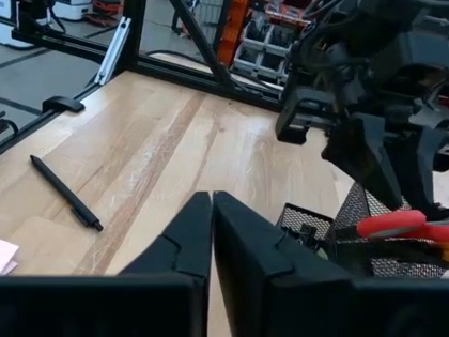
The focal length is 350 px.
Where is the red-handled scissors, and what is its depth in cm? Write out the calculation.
Position in the image: (403, 224)
Endpoints: (415, 237), (416, 210)
Size in pixels = sqrt((416 - 415)^2 + (237 - 210)^2) = 27 px
True size: about 1.9 cm
Distance = focal length * true size / size in pixels = 350 * 1.9 / 27 = 24.6 cm
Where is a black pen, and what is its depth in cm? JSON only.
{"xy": [80, 210], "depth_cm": 34.9}
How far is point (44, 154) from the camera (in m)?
0.428
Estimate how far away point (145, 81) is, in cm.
70.4
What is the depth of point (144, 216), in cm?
36.8
